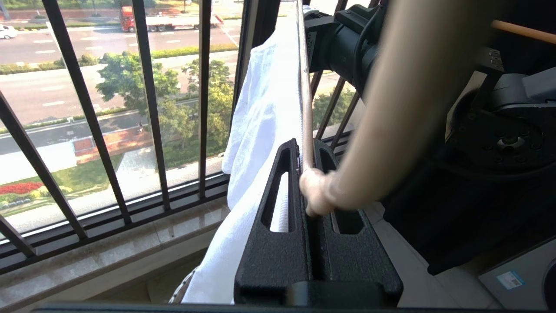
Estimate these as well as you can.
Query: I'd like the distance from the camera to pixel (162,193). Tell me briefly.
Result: The depth is 77.7 centimetres.
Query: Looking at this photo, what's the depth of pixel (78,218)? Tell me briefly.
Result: The depth is 74.5 centimetres.
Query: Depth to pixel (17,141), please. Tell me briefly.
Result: Around 49.8 centimetres.
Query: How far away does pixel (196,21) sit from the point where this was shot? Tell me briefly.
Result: Estimated at 54.5 centimetres.
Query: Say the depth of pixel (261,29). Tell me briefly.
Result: Approximately 64.0 centimetres.
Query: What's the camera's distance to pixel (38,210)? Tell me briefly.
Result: Roughly 66.4 centimetres from the viewpoint.
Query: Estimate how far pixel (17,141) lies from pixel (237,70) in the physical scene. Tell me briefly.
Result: 46.2 centimetres or so.
